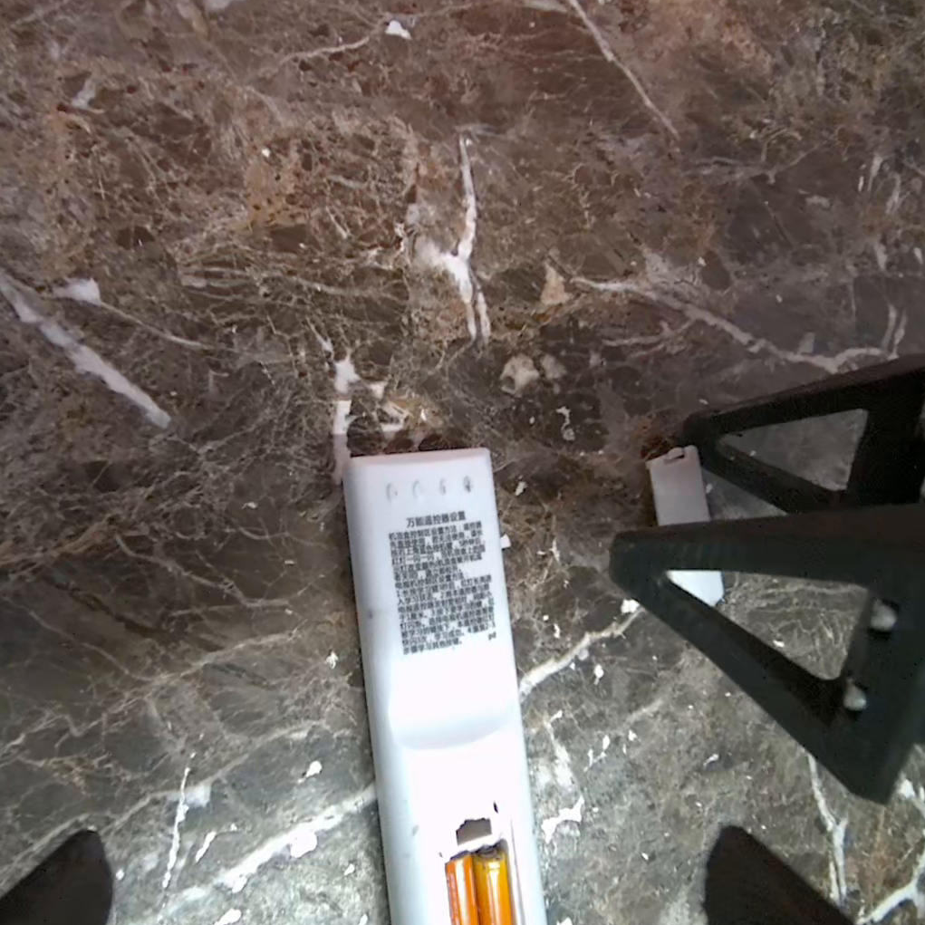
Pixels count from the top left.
(1) side-to-side offset of the battery located at column 489, row 862 from fingertips
In centimeters, please.
Solution: Right: 2.8 cm.
(2) how much further does the gripper need to advance to be level with the battery located at column 489, row 862
In centimeters, please.
Solution: 6.0 cm.
